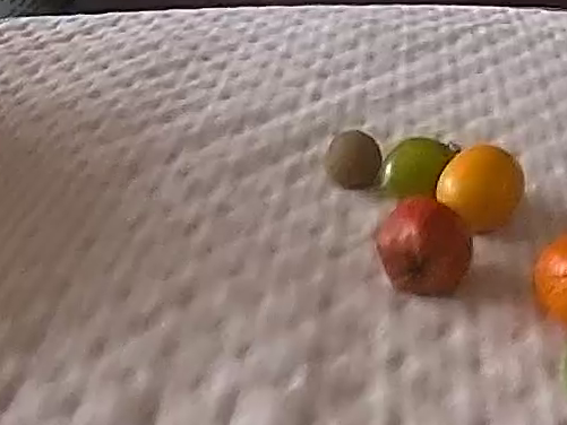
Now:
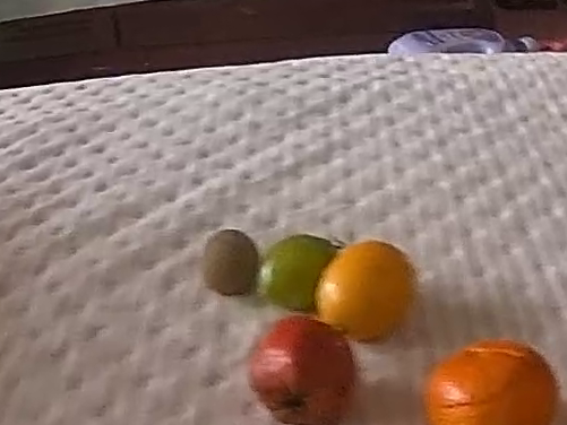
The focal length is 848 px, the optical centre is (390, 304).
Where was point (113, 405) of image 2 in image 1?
[244, 268]
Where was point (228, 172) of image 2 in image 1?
[345, 91]
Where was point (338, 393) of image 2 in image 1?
[457, 265]
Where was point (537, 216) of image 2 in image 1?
out of view
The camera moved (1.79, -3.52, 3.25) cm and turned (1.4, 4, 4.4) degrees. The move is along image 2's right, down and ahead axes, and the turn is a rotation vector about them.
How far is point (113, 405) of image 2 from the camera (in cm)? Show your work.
Same point in image 1: (244, 268)
Lens distortion: too large to triangulate
Depth ~ 27.6 cm
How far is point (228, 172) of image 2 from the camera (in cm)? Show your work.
Same point in image 1: (345, 91)
Lens distortion: too large to triangulate
Depth ~ 41.6 cm
